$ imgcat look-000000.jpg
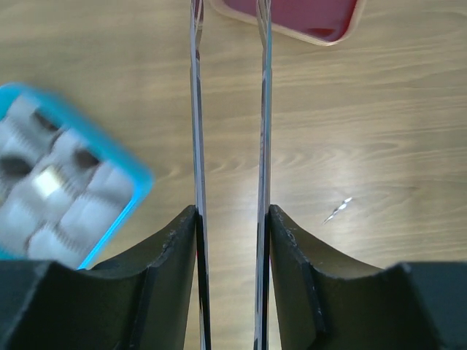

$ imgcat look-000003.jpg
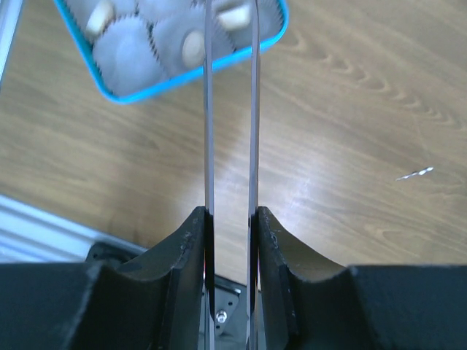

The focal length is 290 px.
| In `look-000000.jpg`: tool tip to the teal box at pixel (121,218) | 212mm |
